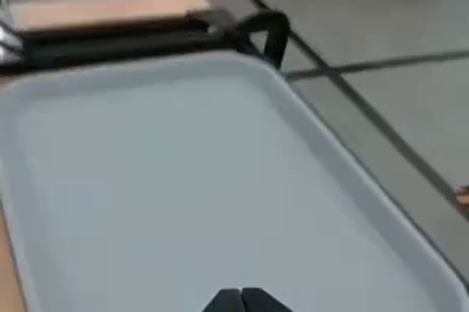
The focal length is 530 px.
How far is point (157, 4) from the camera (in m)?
0.74
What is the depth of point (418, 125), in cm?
211.5
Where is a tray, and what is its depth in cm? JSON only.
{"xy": [217, 202], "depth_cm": 50.7}
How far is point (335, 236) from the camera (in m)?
0.49
